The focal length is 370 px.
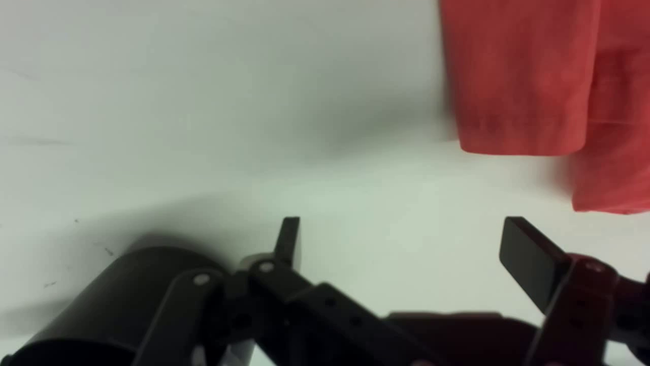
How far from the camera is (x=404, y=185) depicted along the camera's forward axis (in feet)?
0.713

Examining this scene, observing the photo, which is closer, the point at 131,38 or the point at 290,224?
the point at 290,224

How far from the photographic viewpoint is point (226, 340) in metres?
0.114

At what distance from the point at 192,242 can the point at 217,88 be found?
0.338 ft

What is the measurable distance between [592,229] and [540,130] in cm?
9.9

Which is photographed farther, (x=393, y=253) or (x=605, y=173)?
(x=393, y=253)

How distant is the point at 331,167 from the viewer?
0.703ft

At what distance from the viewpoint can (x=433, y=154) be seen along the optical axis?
0.208 m

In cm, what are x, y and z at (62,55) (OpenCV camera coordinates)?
(-13.9, -6.8, 19.5)

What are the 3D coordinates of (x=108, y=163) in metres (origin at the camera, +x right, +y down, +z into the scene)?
(-0.129, -0.012, 0.221)

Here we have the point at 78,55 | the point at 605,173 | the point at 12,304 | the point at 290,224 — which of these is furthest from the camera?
the point at 12,304

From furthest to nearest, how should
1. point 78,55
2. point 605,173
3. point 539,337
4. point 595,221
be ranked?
point 595,221
point 78,55
point 605,173
point 539,337

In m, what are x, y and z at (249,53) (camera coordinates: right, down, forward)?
(-0.040, -0.066, 0.189)

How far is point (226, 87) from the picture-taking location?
0.197 meters

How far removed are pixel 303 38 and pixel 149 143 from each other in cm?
10.6

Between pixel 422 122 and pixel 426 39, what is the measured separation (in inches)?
1.64

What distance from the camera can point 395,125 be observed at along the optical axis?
0.662ft

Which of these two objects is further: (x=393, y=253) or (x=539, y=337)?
(x=393, y=253)

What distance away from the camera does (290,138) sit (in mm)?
208

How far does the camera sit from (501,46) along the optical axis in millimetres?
166

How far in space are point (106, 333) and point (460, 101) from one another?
0.195 metres

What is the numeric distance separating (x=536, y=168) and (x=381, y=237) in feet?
0.317

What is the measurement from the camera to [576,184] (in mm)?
190
